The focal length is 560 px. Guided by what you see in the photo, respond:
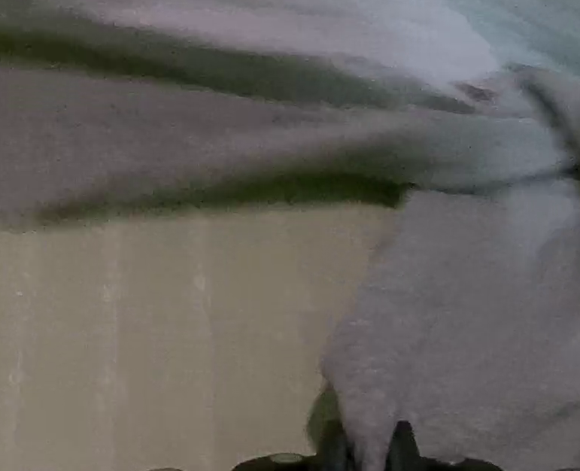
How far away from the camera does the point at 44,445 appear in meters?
0.21

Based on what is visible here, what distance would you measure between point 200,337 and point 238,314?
0.074ft

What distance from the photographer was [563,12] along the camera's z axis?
36.2 cm

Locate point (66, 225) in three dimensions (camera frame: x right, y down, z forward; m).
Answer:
(-0.113, -0.007, 0.267)

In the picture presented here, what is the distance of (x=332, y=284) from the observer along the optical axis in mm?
287

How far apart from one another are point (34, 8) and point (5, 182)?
0.333 feet

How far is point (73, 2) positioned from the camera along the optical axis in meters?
0.28

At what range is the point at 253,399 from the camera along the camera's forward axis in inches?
9.52

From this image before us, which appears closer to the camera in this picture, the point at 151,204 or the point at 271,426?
the point at 271,426

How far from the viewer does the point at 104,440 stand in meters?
0.21

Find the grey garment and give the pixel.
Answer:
(518, 281)

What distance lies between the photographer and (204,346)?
0.823 feet

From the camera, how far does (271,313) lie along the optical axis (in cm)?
26.9

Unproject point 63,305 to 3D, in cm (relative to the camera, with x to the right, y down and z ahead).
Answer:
(-10.7, 3.0, 24.7)

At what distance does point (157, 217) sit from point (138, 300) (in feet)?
0.15

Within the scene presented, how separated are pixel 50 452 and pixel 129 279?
9.0 cm
